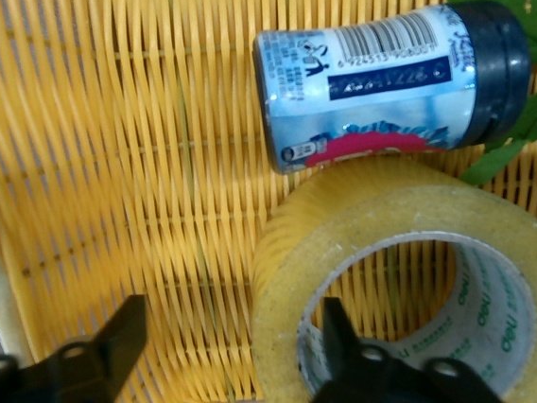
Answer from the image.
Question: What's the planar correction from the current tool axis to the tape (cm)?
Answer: 4.2 to the right and 5.6 up

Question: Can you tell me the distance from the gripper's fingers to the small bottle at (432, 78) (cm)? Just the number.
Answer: 12.2

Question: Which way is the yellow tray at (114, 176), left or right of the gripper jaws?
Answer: left

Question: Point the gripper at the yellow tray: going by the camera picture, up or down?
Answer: up

